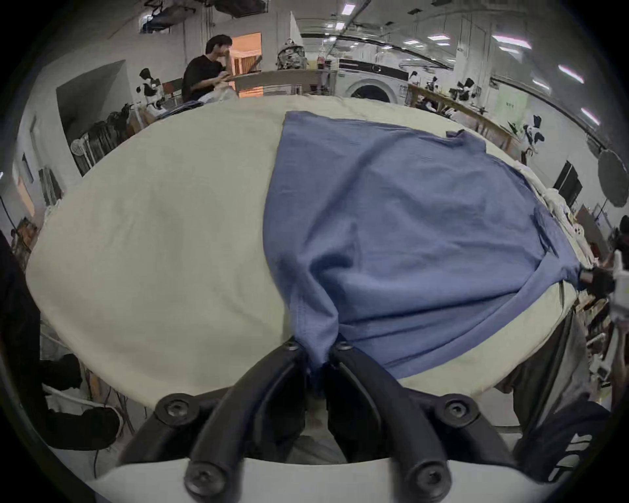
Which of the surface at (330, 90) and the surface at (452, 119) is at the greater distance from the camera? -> The surface at (452, 119).
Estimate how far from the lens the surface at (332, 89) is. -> 109.7 centimetres.
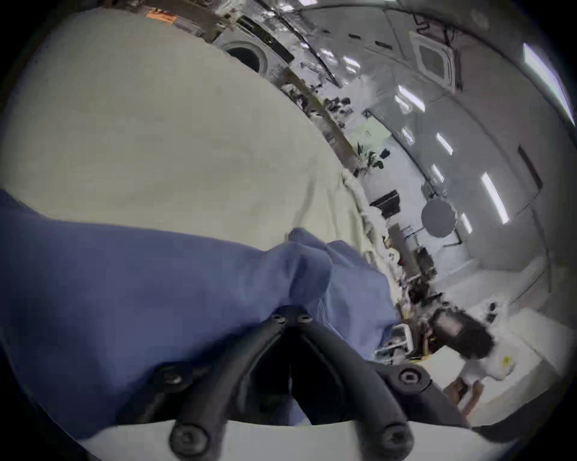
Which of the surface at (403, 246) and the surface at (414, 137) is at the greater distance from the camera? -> The surface at (414, 137).
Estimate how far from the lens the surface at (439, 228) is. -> 259.9 centimetres.
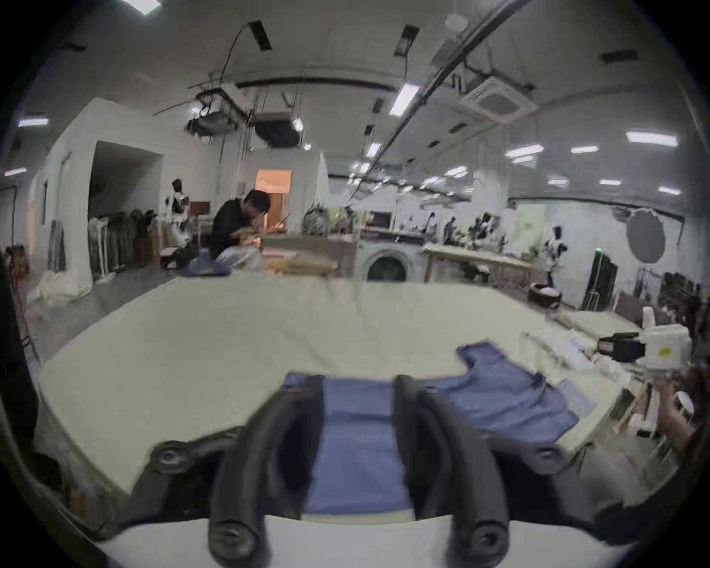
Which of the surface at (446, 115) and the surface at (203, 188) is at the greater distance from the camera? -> The surface at (446, 115).
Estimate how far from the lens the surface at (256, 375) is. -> 39.5 centimetres.
